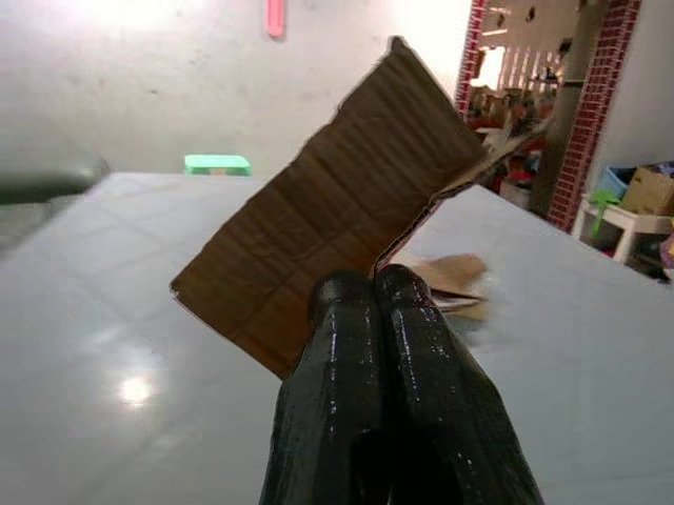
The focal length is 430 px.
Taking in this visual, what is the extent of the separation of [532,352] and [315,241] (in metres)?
0.29

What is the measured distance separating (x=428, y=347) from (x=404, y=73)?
0.10 metres

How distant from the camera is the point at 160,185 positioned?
84.2cm

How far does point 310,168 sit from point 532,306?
373 millimetres

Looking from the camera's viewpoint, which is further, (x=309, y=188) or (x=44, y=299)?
(x=44, y=299)

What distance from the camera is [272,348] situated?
0.14 m

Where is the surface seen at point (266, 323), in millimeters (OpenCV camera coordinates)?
(-23, 23, 138)

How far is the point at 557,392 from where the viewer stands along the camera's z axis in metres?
0.31

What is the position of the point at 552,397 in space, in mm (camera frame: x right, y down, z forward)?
(155, 105, 307)

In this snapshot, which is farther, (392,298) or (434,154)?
(434,154)

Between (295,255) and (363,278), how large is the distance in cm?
4.6

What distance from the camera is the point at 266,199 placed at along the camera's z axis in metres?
0.14

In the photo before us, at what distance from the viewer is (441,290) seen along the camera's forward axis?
386 mm

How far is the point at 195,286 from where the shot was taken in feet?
0.44

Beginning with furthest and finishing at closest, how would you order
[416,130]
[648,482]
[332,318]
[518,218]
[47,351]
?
[518,218] > [47,351] > [648,482] > [416,130] > [332,318]

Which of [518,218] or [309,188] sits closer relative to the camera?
[309,188]

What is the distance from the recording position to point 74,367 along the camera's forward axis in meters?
0.29

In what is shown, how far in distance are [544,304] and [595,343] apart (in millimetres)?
70

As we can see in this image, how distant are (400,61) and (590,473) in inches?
9.97

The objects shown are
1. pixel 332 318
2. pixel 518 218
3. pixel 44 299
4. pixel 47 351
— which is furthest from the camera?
pixel 518 218

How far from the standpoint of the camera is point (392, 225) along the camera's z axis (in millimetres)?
143

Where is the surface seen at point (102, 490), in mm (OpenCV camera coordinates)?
(-117, 118, 211)

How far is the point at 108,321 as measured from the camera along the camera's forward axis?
1.160ft
